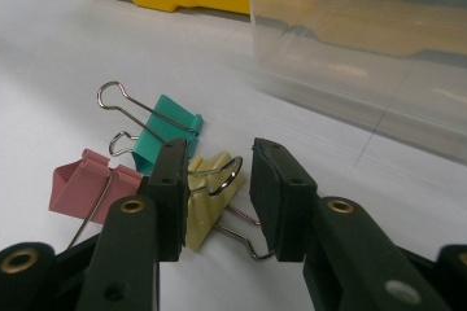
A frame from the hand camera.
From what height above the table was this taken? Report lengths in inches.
It's 4.8 inches up.
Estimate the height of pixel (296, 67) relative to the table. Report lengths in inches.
Its height is 0.0 inches.
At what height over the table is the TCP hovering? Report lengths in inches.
I'd estimate 1.1 inches.
